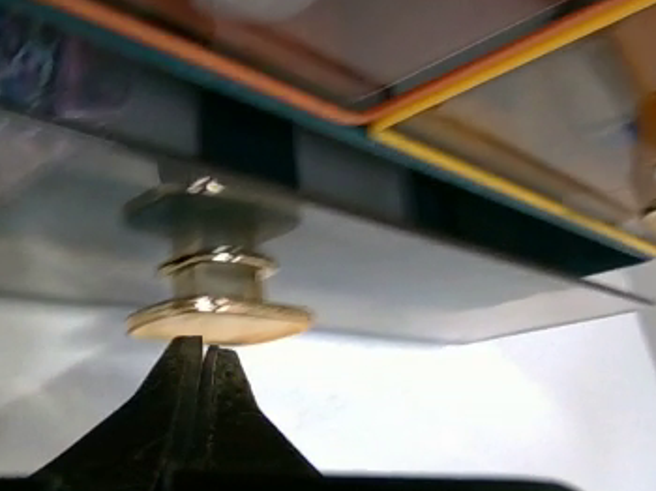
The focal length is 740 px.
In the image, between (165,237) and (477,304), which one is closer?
(165,237)

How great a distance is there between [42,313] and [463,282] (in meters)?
0.110

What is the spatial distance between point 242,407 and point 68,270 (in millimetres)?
64

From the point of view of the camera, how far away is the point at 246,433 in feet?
0.313

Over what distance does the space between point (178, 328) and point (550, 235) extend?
0.141 meters

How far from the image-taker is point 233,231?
0.455ft

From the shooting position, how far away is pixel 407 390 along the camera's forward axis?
0.277 m

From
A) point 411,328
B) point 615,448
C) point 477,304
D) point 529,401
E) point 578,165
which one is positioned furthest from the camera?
point 615,448

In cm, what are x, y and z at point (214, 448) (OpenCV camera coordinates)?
(-1.4, 2.5, 8.9)

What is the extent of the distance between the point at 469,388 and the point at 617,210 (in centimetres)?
13.2

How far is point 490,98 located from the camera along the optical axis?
13.2cm

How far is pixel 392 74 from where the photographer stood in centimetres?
12.0

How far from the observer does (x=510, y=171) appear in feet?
0.545

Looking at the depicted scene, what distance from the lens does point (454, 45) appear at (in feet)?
0.376

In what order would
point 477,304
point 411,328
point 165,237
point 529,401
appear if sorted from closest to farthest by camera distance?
point 165,237 → point 477,304 → point 411,328 → point 529,401

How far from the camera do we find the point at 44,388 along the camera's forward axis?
16.3 centimetres

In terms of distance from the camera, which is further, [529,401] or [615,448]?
[615,448]

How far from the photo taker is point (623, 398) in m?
0.441

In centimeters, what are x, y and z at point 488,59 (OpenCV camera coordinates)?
(2.4, -2.8, 11.8)

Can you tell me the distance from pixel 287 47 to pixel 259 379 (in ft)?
0.430

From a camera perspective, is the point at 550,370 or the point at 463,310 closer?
the point at 463,310

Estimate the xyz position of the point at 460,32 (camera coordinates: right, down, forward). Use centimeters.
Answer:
(1.9, -3.1, 11.2)

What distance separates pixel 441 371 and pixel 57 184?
216 mm
